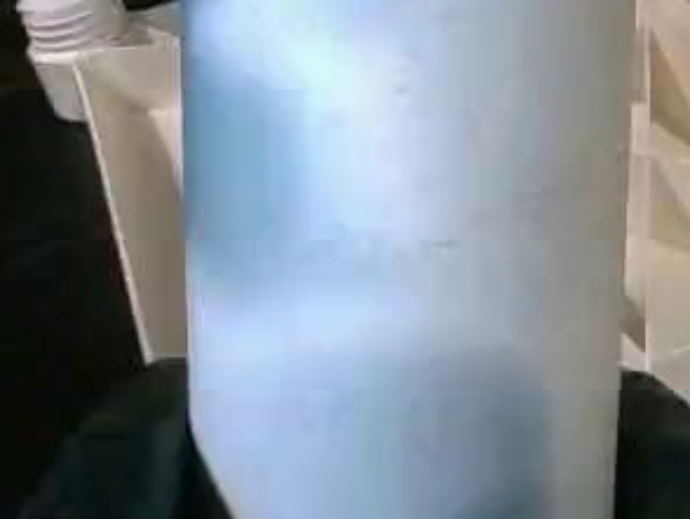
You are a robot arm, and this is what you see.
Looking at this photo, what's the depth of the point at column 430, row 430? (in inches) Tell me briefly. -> I'd estimate 2.8 inches.
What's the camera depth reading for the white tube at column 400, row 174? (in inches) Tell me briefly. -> 2.8 inches or so.
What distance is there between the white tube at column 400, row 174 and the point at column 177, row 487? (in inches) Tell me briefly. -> That's roughly 1.3 inches.
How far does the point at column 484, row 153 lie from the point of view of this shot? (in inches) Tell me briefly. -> Maybe 2.8 inches.
